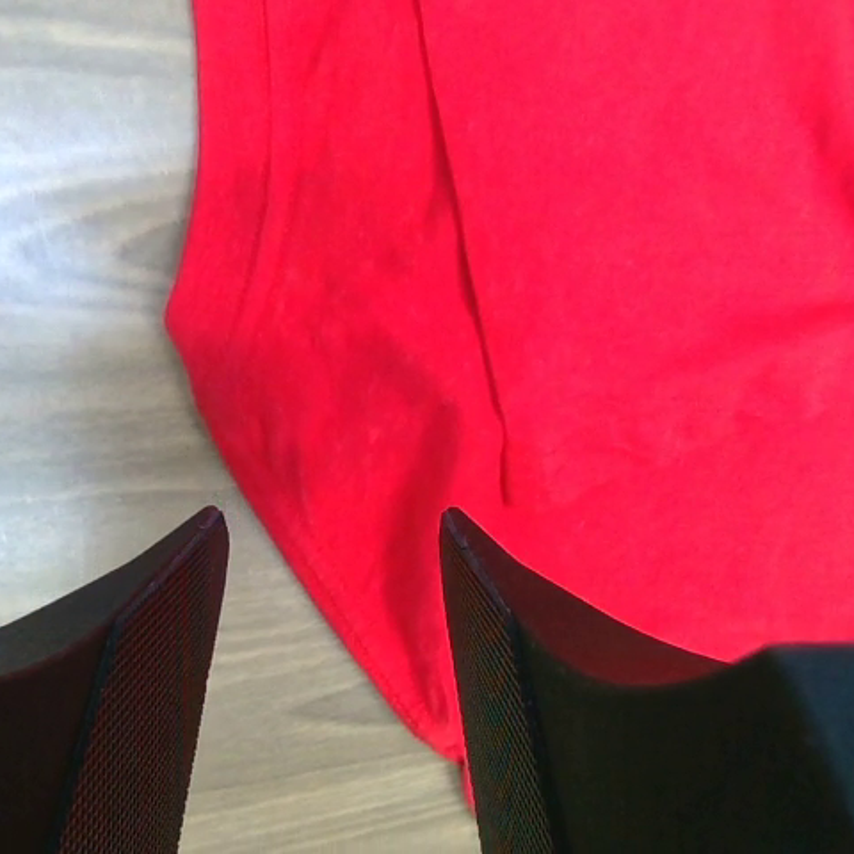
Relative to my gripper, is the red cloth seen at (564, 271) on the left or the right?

right

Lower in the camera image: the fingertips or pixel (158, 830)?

pixel (158, 830)

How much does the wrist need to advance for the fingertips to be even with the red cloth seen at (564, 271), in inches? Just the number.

3.4

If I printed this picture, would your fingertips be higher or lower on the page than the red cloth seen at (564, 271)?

lower

